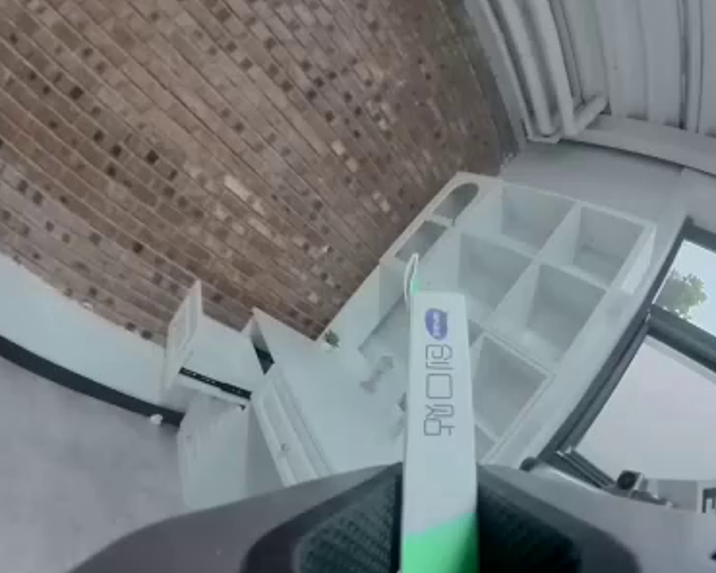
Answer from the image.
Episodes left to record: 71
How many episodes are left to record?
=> 71 episodes
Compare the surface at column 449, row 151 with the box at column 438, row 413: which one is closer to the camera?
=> the box at column 438, row 413
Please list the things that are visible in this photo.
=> A gripper, a white and green package, white shelving, a white drawer unit, a brick wall and a window are visible.
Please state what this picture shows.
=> The picture shows a gripper holding a white and green package in a room with white furniture and a brick wall.
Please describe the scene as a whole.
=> A dark gripper holds a slim white and green package in the foreground, seen through a tilted wide-angle view. Behind it are white furniture with open compartments and a brown brick wall. A dark-framed window is visible on the right side of the view.
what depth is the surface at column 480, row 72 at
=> about 1.41 m
